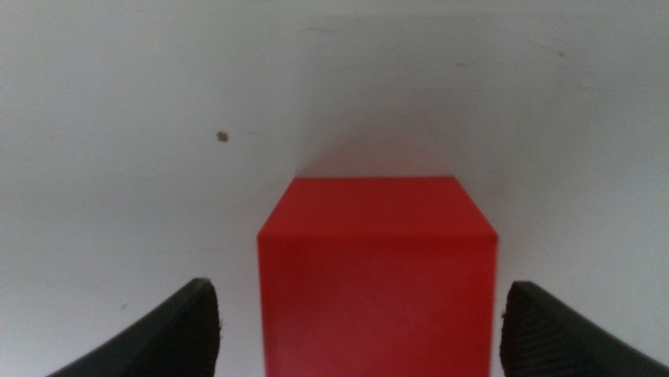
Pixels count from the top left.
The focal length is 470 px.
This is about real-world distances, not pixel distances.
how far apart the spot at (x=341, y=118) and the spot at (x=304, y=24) roughly 2.8 cm
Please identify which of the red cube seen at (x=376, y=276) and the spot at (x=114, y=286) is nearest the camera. the red cube seen at (x=376, y=276)
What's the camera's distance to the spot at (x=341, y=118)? roughly 13.8 cm
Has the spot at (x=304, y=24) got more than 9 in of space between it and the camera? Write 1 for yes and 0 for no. 0
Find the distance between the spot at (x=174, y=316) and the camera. roughly 9.5 cm
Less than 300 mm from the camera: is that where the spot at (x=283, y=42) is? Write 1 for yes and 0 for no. 1
